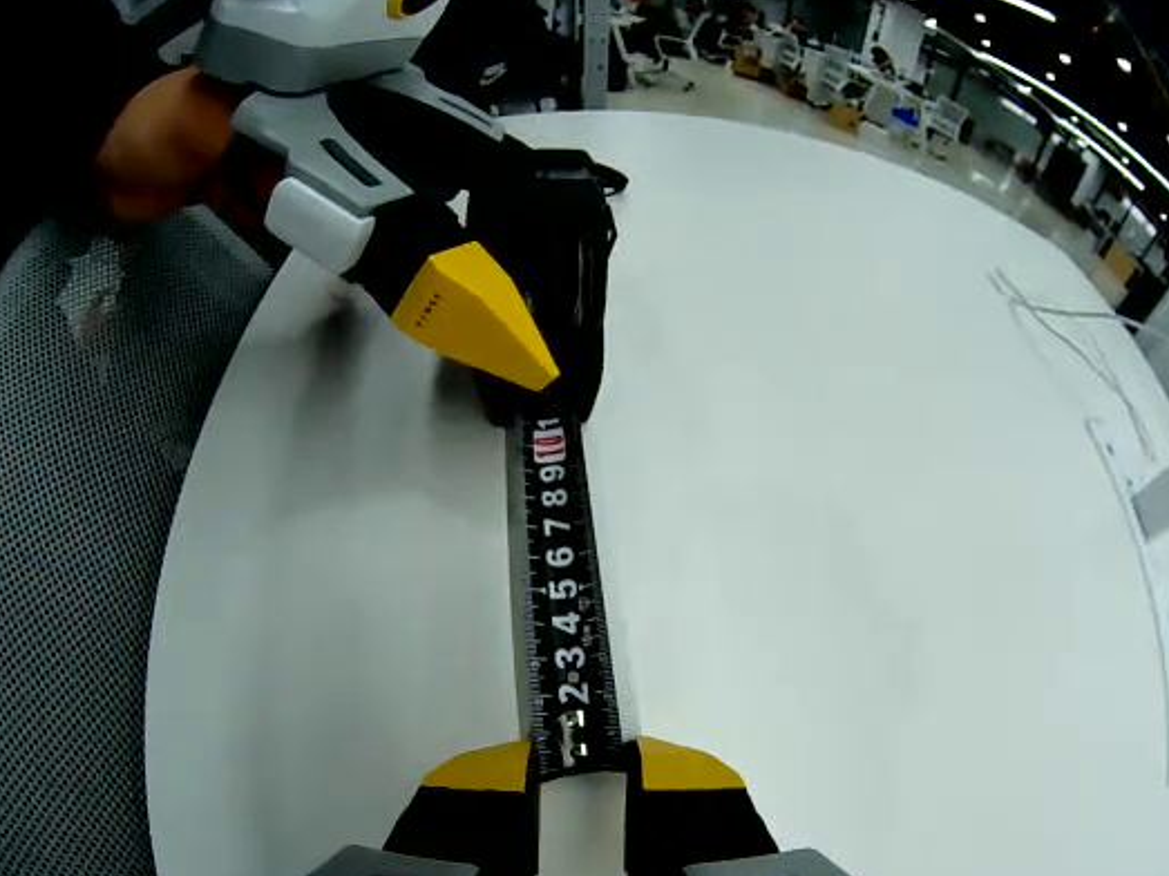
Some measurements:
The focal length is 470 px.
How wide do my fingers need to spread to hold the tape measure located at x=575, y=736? Approximately 2.0 cm
